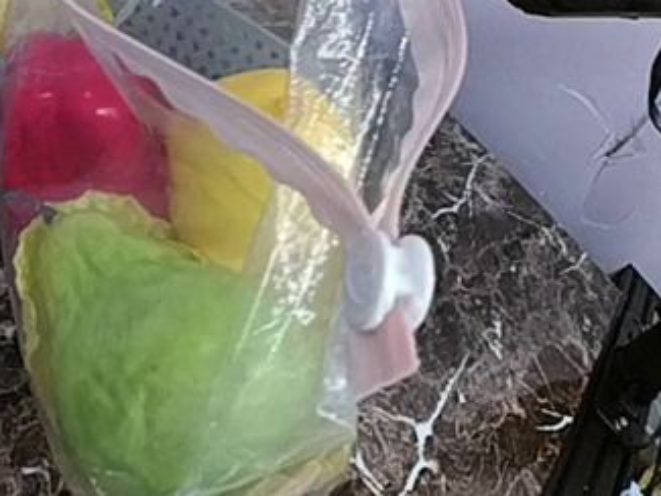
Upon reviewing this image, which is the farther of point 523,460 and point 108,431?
point 523,460

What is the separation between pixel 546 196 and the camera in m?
0.88

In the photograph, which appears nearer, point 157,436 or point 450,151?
point 157,436

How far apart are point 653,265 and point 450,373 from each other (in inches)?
17.61

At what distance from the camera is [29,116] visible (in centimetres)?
20.3

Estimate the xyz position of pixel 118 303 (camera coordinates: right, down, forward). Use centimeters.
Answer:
(-5.4, 1.5, 17.4)

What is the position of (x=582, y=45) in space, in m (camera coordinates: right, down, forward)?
(0.309, -0.238, 0.784)

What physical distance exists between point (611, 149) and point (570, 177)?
6.6 centimetres

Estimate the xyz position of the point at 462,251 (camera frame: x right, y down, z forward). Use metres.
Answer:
(0.126, 0.003, 0.657)

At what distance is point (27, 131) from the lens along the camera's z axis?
20.4 centimetres

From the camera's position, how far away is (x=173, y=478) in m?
0.16

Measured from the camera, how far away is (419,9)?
155mm

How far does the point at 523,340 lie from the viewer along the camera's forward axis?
62.2 centimetres

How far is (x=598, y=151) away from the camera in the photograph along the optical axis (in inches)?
32.51

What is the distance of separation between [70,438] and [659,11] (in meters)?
0.19

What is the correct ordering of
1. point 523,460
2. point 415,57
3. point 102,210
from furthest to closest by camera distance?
1. point 523,460
2. point 102,210
3. point 415,57

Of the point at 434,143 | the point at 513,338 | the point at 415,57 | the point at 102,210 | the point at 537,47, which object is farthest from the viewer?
the point at 537,47

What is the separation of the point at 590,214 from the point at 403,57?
2.556 feet

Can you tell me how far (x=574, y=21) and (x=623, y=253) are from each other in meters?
0.30

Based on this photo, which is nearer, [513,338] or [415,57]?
[415,57]

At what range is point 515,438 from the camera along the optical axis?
53.5 cm

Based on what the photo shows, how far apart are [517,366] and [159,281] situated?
47.6 centimetres

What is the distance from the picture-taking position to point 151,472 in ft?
0.54
